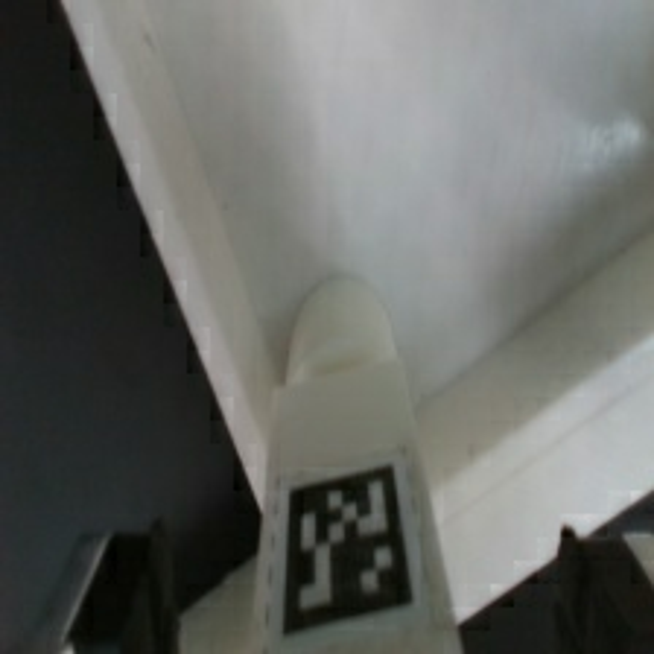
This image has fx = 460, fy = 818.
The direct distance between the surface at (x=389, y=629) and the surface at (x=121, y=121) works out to 8.2 cm.
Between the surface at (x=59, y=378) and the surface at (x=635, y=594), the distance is 15.5 cm.
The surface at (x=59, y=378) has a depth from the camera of 14.8 cm.
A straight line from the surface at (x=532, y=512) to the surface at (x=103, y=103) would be 12.0 cm long.
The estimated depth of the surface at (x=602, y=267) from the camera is 13.5 cm.
